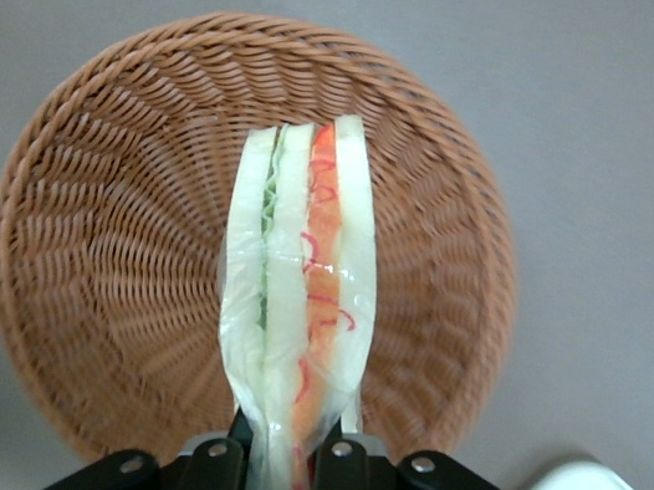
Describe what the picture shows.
A black gripper holds a clear-wrapped sandwich with green and orange fillings over a round wicker basket on a grey surface.

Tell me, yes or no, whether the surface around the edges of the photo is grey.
Yes, it's grey.

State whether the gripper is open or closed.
Closed on an object

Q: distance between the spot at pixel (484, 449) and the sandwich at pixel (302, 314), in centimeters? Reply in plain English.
Taking depth into account, the spot at pixel (484, 449) and the sandwich at pixel (302, 314) are 26.5 cm apart.

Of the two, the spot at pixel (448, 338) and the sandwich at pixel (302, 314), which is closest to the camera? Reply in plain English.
Measured from the camera, the closer of the spot at pixel (448, 338) and the sandwich at pixel (302, 314) is the sandwich at pixel (302, 314).

